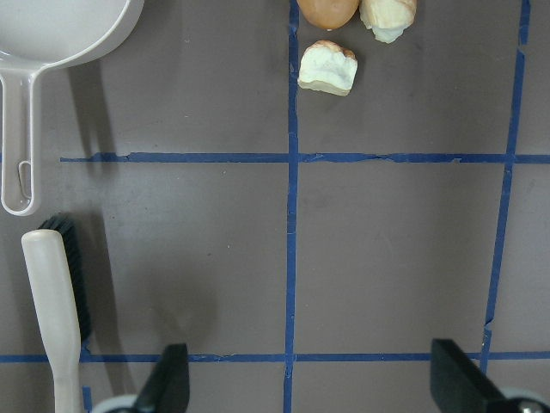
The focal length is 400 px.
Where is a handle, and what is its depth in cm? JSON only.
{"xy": [20, 83], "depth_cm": 35.3}
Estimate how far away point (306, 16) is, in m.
0.382
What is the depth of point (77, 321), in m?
0.418
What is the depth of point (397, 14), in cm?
36.6
